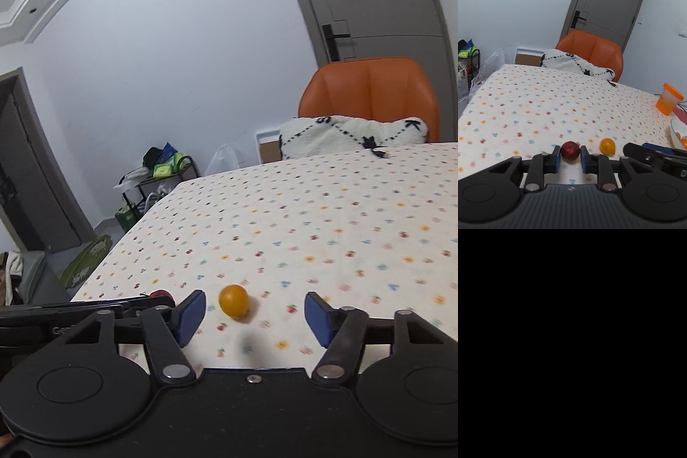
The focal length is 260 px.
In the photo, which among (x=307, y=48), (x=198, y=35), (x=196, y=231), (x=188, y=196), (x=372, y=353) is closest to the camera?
(x=372, y=353)

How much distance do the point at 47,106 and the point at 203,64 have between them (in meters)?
1.829

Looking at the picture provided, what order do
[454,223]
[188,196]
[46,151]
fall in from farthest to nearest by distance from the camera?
[46,151] > [188,196] > [454,223]

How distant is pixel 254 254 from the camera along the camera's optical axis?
0.860 feet

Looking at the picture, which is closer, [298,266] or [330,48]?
[298,266]

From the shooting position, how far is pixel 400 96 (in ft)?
1.990

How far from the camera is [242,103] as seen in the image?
1567mm

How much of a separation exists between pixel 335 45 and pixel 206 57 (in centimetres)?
80.9

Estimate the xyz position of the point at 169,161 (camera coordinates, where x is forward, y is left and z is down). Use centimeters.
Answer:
(187.2, 44.3, -49.8)

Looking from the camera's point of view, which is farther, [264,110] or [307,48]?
[264,110]

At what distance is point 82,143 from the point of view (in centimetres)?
216.0

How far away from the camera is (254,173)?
1.481ft

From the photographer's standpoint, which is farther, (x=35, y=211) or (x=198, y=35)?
(x=35, y=211)

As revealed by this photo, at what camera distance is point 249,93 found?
59.58 inches

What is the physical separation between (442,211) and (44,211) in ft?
11.012

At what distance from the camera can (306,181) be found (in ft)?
1.176

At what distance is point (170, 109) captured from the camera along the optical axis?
5.701 feet

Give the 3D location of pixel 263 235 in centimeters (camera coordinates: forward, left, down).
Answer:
(28.6, -3.7, 0.7)

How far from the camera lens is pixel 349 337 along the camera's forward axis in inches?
2.75

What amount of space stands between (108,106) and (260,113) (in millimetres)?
1286

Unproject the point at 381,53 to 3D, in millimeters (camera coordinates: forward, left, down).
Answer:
(1080, -846, -1025)

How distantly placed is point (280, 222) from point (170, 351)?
0.796 ft

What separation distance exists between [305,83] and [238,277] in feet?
4.990
